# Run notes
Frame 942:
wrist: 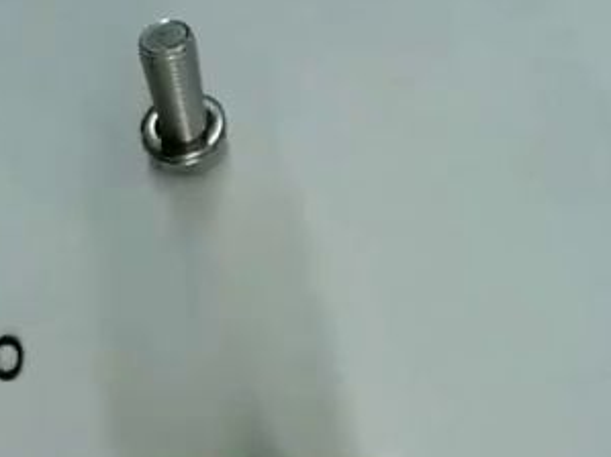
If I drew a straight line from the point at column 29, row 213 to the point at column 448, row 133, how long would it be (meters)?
0.202
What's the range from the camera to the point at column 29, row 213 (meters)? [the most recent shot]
0.167
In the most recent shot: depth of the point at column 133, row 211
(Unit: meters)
0.172
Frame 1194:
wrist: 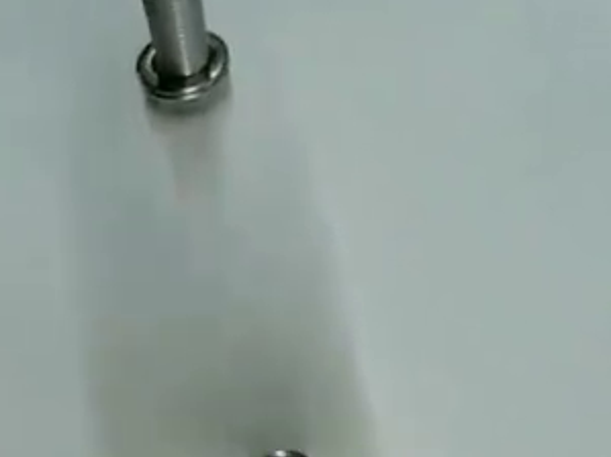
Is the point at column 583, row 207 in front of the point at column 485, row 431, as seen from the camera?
no
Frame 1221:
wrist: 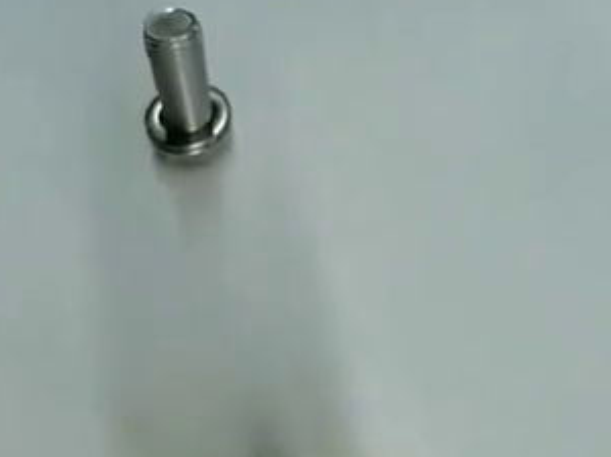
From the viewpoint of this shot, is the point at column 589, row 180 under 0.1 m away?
no
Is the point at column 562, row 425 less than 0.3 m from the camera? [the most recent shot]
yes
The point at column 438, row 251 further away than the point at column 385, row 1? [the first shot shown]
no
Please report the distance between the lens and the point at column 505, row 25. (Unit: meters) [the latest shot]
0.250
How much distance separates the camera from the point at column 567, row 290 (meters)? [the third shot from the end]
0.180
